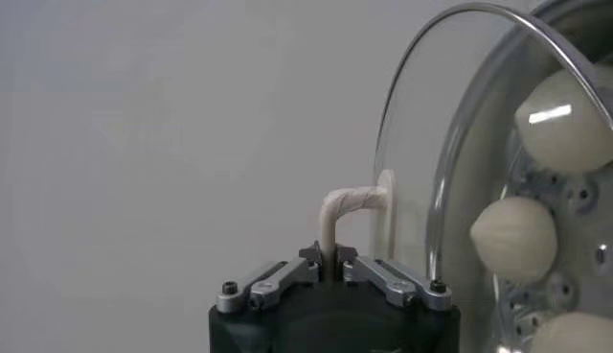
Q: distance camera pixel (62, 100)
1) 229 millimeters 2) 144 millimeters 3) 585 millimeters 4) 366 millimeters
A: 3)
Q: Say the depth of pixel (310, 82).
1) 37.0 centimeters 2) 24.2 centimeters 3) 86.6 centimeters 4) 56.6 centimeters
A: 4)
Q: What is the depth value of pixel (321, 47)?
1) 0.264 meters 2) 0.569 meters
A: 2)
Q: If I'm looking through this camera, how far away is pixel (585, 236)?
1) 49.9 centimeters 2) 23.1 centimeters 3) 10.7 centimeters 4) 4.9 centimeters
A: 2)
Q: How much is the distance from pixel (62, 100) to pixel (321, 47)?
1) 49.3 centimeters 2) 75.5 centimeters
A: 1)
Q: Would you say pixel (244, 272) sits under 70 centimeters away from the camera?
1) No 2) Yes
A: 2)
